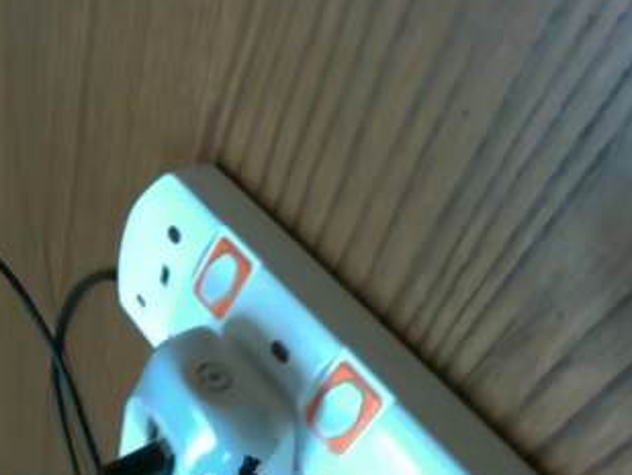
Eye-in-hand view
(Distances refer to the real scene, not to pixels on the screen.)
line length the spot at pixel column 399, row 70 to the spot at pixel column 334, row 54: 2 centimeters.
the spot at pixel column 334, row 54 range from camera: 18 centimeters.
viewer distance to the spot at pixel column 577, row 383: 15 centimeters.
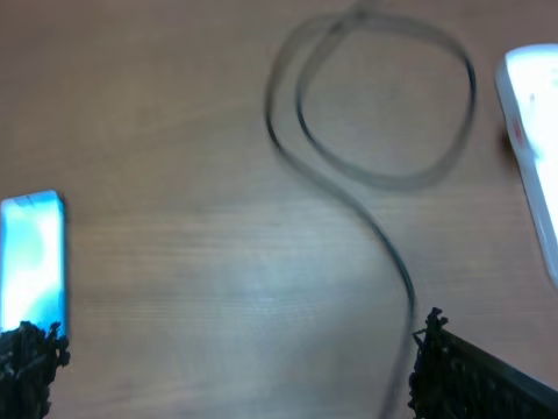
line length the spot at pixel column 194, row 302 to the spot at pixel column 165, row 321: 3 centimeters.
the spot at pixel column 158, row 89 range from camera: 42 centimeters.
viewer distance to the spot at pixel column 165, row 321: 36 centimeters.
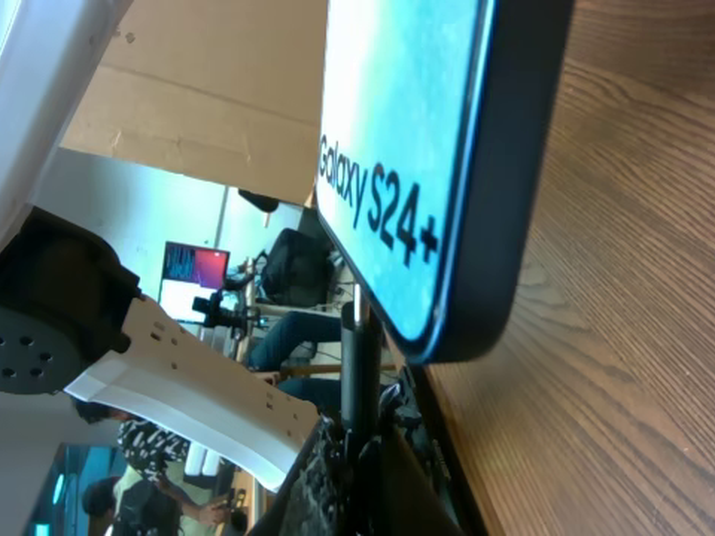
line length the spot at pixel column 694, row 432 to the spot at pixel column 364, row 325: 27 centimeters.
the spot at pixel column 84, row 320 range from camera: 27 centimeters.
viewer distance to the spot at pixel column 364, row 325: 8 centimeters.
